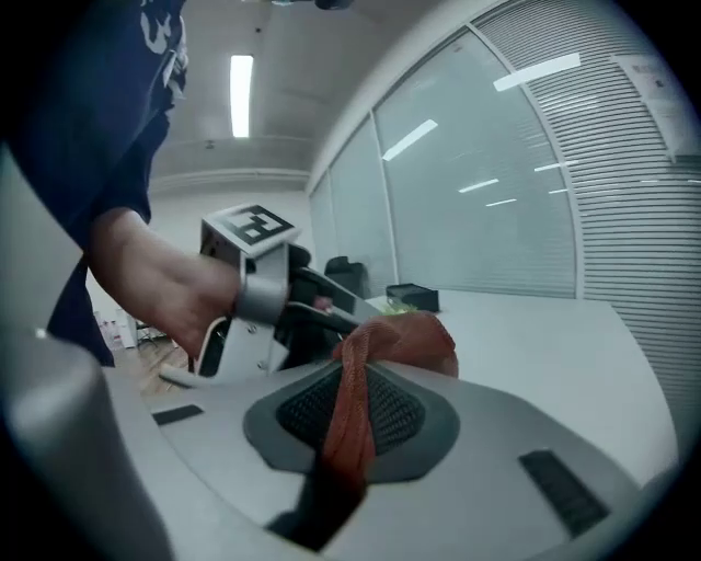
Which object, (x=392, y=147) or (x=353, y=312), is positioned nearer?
(x=353, y=312)

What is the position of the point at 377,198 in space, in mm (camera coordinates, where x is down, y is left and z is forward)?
(-683, -184, 1332)

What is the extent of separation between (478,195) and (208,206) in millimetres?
3727

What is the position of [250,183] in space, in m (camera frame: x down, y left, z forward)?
(-1.834, 2.032, 2.623)

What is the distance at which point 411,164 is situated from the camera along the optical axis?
0.973m

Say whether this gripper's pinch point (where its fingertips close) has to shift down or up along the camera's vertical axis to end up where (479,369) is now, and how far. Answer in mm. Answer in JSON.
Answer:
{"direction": "down", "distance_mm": 107}

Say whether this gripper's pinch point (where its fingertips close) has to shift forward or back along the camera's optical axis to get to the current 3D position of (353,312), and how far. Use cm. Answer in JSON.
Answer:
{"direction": "forward", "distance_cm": 3.4}

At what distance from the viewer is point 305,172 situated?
273.4 cm

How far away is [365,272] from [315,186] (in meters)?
2.009

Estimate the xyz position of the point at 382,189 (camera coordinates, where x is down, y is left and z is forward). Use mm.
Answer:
(-733, -220, 1251)

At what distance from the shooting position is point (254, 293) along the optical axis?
9.1 centimetres

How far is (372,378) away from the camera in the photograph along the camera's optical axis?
9.1 centimetres

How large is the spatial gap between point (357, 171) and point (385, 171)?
45.4cm

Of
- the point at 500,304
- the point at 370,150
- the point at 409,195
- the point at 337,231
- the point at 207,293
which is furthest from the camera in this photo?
the point at 337,231

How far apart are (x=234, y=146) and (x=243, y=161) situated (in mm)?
353

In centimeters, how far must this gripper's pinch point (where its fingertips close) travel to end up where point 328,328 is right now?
3.8

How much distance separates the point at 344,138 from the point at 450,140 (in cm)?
141.1

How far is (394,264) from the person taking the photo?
126.6 centimetres

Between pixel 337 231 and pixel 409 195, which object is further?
pixel 337 231

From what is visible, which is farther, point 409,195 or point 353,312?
point 409,195

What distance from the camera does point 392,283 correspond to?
1334mm

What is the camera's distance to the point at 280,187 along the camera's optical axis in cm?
292.1

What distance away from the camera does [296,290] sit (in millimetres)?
127

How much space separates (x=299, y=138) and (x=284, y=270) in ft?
11.439

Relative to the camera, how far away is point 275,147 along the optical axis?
2.431 m

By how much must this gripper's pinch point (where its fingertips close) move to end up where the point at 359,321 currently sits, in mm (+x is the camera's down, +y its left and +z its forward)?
(-16, -10, 34)

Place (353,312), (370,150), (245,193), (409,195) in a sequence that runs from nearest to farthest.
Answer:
(353,312)
(409,195)
(370,150)
(245,193)
